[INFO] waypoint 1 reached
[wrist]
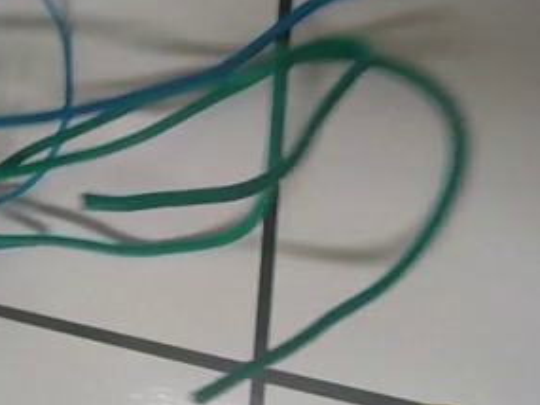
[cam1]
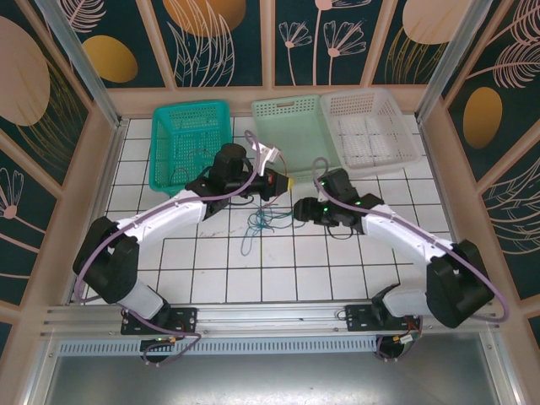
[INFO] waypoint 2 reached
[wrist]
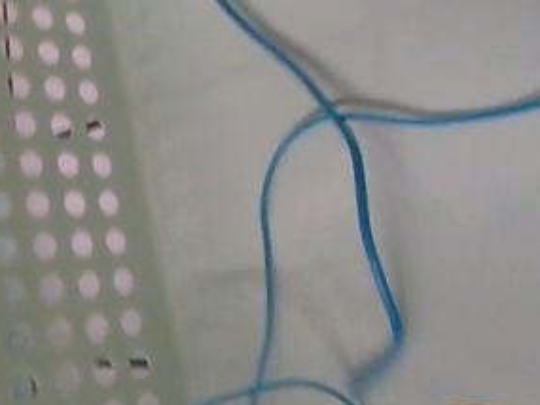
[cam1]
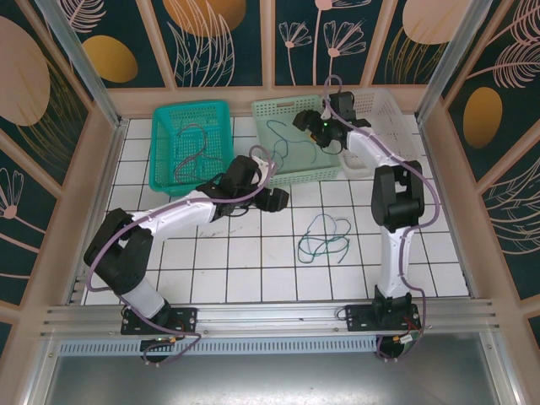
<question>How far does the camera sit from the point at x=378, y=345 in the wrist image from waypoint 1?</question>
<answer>Along the camera's viewing axis, the point at x=378, y=345 in the wrist image from waypoint 1 is 18.1 centimeters out.</answer>
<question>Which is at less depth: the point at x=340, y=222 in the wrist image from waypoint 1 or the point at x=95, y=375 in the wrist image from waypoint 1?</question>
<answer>In the comparison between the point at x=340, y=222 in the wrist image from waypoint 1 and the point at x=95, y=375 in the wrist image from waypoint 1, the closer to the camera is the point at x=340, y=222 in the wrist image from waypoint 1.</answer>
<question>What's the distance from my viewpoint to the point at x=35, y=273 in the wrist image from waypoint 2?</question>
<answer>The depth at the point at x=35, y=273 in the wrist image from waypoint 2 is 23.8 centimeters.</answer>
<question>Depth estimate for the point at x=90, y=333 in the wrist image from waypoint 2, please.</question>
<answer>The range from the camera to the point at x=90, y=333 in the wrist image from waypoint 2 is 24.7 centimeters.</answer>
